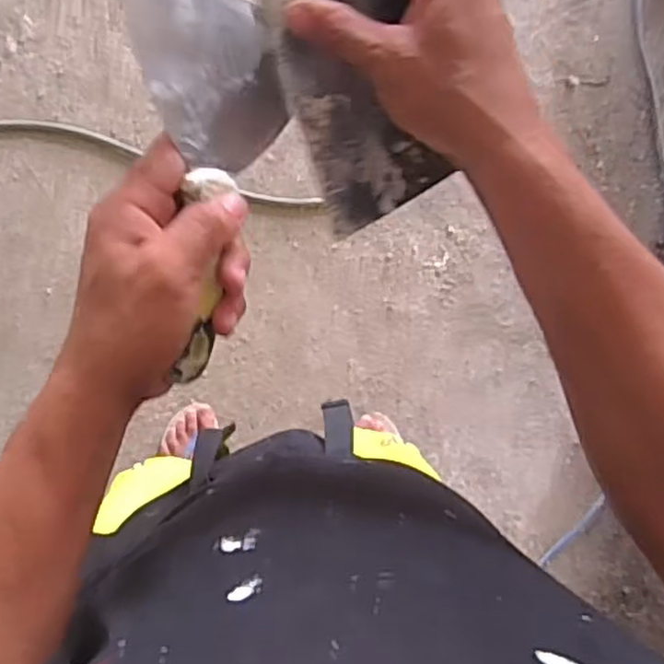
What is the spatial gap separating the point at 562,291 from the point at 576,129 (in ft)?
4.31

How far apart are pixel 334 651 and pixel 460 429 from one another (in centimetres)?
123.8

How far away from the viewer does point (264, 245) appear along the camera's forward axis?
1.43m

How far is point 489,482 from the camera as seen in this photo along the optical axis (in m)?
1.49

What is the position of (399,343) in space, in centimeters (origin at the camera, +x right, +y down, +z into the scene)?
(13.1, 1.7, 146.4)

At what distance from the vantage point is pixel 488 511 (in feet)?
4.91

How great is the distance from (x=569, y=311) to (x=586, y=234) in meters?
0.04

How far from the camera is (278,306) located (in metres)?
1.45

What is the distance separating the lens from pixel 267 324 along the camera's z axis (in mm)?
1448

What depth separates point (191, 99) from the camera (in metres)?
0.34

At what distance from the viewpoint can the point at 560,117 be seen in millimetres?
1542

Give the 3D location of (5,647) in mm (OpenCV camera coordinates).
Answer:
(-153, 145, 328)

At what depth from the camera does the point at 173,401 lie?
4.688ft

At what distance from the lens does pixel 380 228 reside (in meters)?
1.46

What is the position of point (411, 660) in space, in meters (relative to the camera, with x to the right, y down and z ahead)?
(0.027, 0.115, 0.261)
